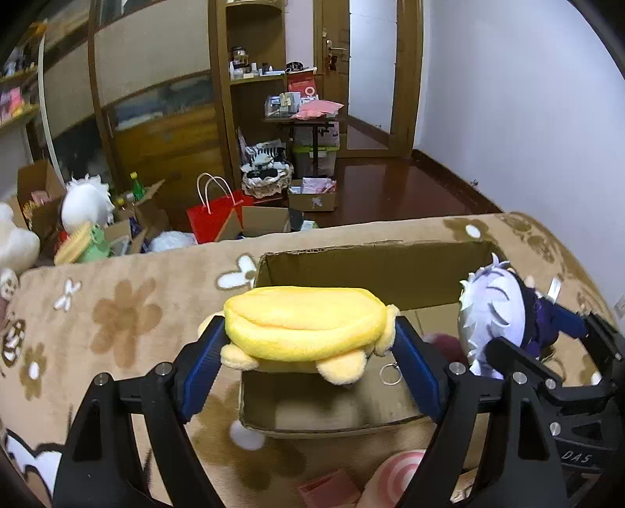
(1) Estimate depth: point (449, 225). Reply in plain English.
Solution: Approximately 40.1 cm.
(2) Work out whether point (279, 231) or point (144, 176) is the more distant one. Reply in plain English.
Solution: point (144, 176)
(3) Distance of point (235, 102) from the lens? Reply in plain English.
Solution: Estimated at 110.7 cm.
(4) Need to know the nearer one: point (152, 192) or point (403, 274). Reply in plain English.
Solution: Point (403, 274), I think.
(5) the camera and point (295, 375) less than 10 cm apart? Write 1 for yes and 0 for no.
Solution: 0
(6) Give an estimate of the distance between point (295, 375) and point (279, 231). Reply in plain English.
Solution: I get 61.0 cm.
